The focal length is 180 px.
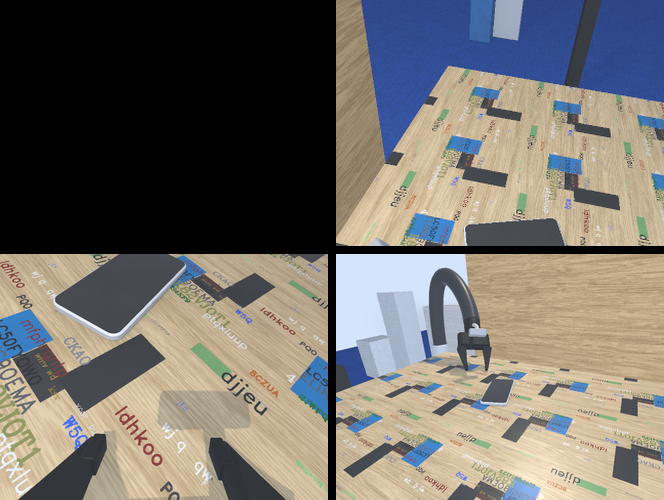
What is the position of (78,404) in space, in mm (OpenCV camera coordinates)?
(-63, 20, 129)

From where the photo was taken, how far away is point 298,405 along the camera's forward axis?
0.167 m

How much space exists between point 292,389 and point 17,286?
0.282 metres

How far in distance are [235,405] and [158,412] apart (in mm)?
66

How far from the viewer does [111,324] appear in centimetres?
16.1

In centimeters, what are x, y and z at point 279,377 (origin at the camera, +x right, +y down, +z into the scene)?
(11.0, 0.0, 17.9)

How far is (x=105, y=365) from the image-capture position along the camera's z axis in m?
0.149

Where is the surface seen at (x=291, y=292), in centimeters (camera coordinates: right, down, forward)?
(17.3, -11.5, 26.0)

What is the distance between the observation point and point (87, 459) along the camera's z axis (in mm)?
91

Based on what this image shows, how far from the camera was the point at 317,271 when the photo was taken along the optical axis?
0.307 meters

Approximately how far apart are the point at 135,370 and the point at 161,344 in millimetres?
38

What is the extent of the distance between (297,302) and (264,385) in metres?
0.156

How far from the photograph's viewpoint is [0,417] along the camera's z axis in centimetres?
11.5

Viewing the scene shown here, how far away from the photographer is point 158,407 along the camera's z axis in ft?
0.459

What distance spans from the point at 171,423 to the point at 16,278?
0.209 meters

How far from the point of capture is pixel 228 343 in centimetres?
18.8

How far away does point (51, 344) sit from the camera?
14.9 cm
